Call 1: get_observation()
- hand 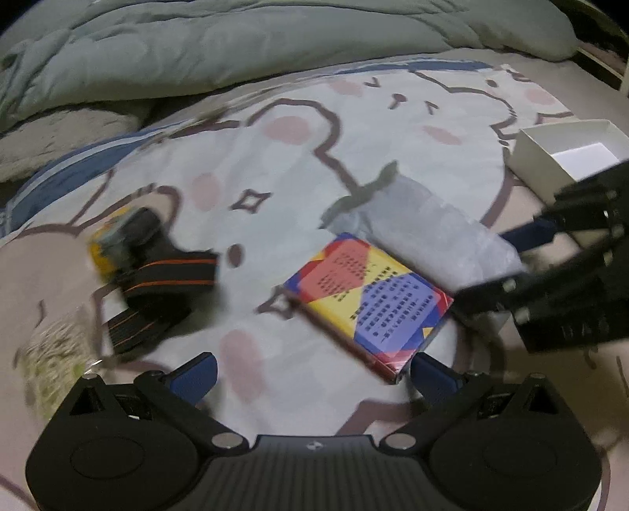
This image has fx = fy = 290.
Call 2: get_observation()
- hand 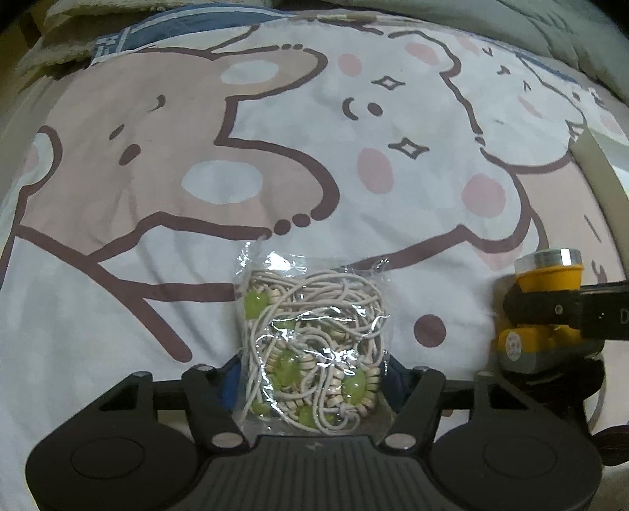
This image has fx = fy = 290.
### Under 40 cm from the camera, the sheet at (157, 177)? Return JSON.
{"value": true}

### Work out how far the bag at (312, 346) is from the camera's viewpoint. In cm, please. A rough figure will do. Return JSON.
{"value_cm": 13}

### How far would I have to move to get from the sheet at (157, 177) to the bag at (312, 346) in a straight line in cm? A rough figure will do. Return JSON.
{"value_cm": 18}

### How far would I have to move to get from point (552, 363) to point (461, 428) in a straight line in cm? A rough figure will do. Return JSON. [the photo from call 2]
{"value_cm": 13}

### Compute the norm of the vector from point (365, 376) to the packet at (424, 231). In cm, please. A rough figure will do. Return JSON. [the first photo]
{"value_cm": 10}

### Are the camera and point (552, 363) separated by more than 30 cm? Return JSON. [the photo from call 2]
{"value": false}

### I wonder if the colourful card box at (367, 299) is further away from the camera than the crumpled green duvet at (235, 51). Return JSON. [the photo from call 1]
{"value": false}

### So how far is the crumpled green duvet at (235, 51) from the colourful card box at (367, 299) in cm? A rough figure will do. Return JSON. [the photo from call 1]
{"value_cm": 48}

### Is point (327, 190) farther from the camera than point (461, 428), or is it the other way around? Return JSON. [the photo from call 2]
{"value": "point (327, 190)"}

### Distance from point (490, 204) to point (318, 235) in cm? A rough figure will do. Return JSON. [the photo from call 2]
{"value_cm": 15}

